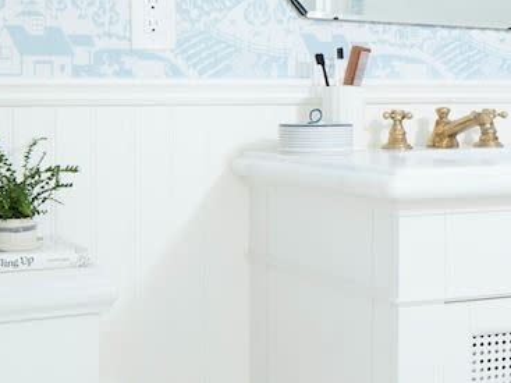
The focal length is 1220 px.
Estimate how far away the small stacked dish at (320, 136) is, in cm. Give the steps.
Edge pixels: (277, 137), (353, 136)
True size ~ 13.4 cm
Apparent size = sqrt((353 - 277)**2 + (137 - 136)**2) = 76 px
Distance from the camera = focal length * true size / apparent size = 1220 * 13.4 / 76 = 215.1 cm
